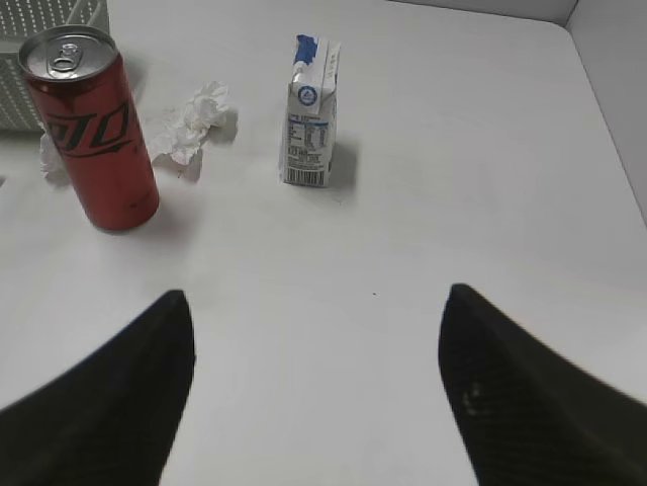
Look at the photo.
gripper aperture needed for the milk at x=311, y=112?
(1) 6.7cm
(2) 3.8cm
Answer:
2
How long do you think the milk at x=311, y=112 is?
(1) 19.2cm
(2) 11.6cm
Answer:
2
